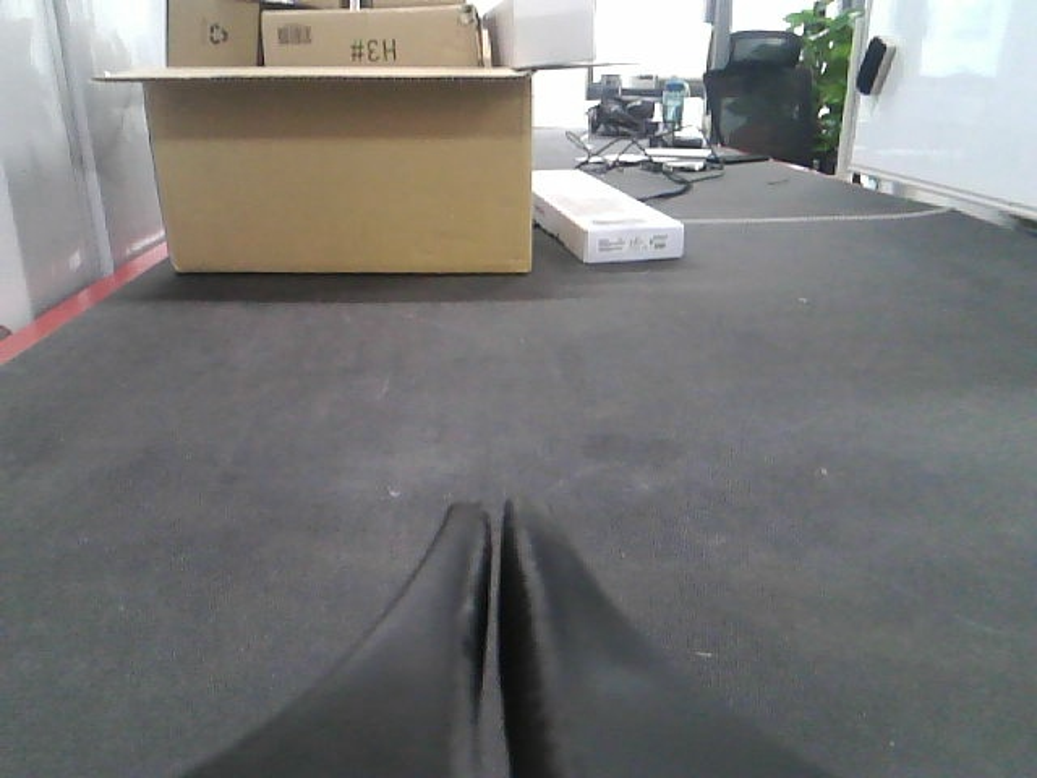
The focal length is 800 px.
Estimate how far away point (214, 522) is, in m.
0.467
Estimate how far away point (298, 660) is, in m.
0.360
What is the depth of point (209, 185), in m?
0.955
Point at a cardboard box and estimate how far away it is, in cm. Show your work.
Position in the image: (341, 170)
Edges: (154, 170), (530, 170)
Size in the image = 530 - 154 = 376 px
Actual size ≈ 44.2 cm
Depth = focal length × actual size / size in the image = 800 × 44.2 / 376 = 94.0 cm
